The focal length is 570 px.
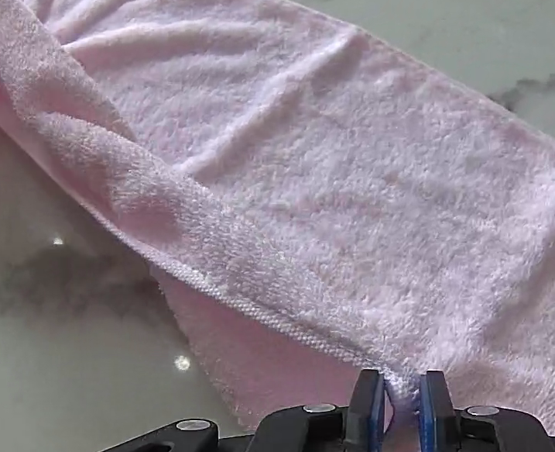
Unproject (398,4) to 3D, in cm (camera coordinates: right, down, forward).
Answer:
(8.0, -15.6, 38.1)

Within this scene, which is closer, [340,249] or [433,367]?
[433,367]

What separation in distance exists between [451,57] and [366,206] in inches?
5.19

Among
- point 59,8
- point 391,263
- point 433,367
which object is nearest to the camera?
point 433,367

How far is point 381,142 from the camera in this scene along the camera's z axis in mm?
311

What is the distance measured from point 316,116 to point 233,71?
0.065m

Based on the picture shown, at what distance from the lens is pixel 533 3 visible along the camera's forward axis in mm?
380

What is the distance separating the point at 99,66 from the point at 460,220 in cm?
24.5

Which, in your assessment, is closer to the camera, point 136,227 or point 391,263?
point 136,227

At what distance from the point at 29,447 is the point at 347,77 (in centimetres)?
26.4

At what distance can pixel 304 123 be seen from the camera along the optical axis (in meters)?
0.320

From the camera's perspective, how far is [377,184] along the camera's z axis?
11.70 inches

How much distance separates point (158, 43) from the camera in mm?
361

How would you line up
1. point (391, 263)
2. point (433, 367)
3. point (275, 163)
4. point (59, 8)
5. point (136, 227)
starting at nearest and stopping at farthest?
point (136, 227), point (433, 367), point (391, 263), point (275, 163), point (59, 8)

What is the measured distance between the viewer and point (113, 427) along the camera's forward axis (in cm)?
24.5

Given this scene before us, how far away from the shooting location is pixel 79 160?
225 mm

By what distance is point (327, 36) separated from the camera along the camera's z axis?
354 millimetres

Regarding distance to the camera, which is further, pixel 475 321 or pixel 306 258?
pixel 306 258

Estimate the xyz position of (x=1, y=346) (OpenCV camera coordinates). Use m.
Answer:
(-0.144, 0.059, 0.269)

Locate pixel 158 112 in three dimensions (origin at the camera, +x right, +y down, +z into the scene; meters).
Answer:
(-0.072, -0.066, 0.334)

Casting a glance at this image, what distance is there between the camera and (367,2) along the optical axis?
38.2cm

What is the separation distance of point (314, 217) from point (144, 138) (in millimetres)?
111
